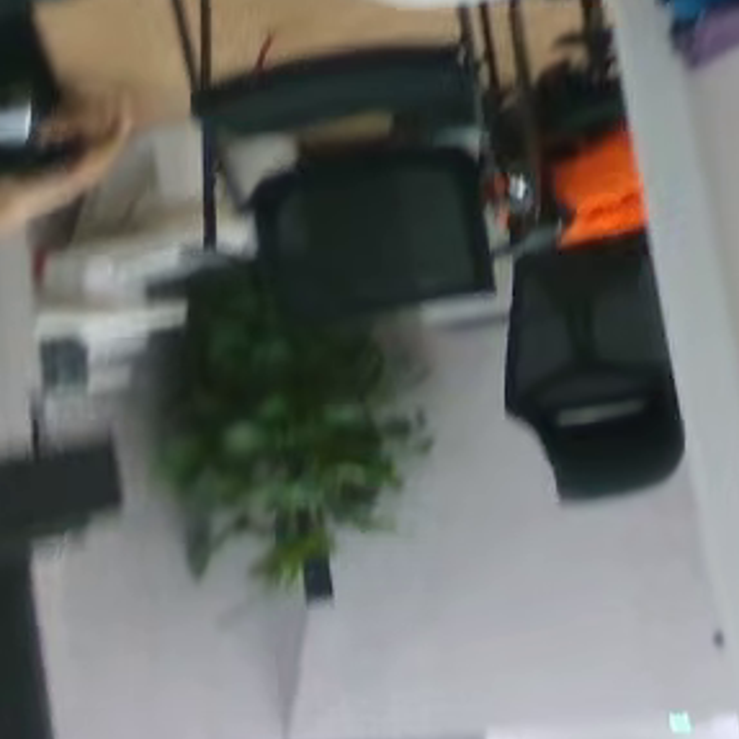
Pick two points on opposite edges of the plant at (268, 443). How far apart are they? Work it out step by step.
Real span ~ 53.9 cm
Opposite edges: (157, 388), (392, 505)
Span in pixels = sqrt((392 - 157)**2 + (505 - 388)**2) = 263 px
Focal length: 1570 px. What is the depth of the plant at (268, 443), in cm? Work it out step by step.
Depth = focal length * real span / span in pixels = 1570 * 53.9 / 263 = 321.8 cm
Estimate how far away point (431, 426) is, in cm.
318.1
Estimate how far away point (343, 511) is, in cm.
317.4
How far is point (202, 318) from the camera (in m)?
3.089
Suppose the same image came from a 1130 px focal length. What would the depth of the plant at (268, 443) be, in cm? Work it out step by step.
Depth = focal length * real span / span in pixels = 1130 * 53.9 / 263 = 231.6 cm
